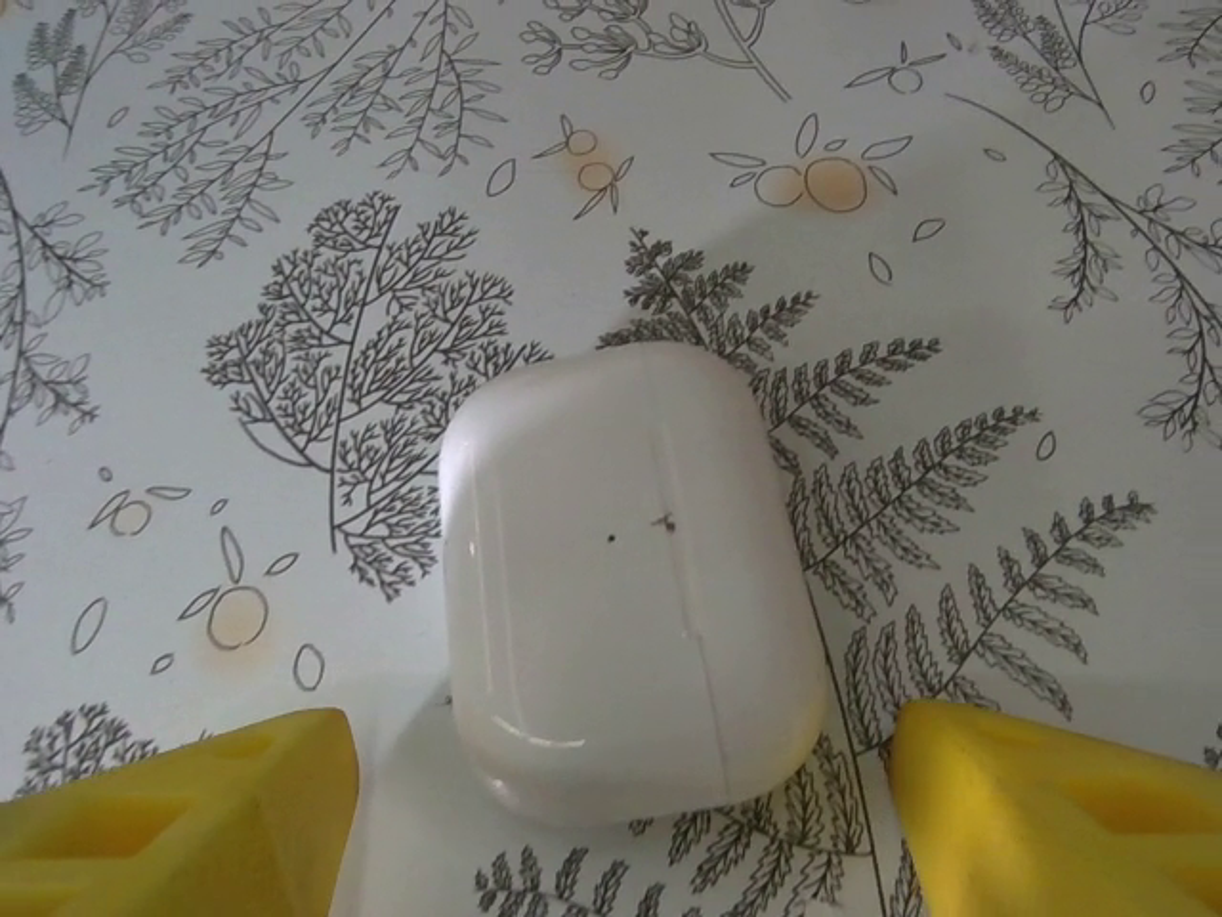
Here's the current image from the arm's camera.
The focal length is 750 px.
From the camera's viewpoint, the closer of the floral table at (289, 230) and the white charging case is the white charging case.
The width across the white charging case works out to 0.043 meters.
